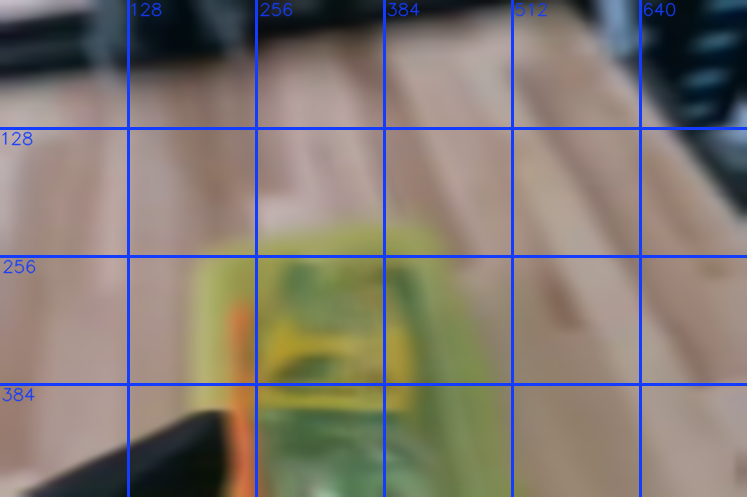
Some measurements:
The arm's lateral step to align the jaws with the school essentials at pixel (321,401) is 66 millimeters to the left.
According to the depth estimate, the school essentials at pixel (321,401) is 326 millimeters from the camera.
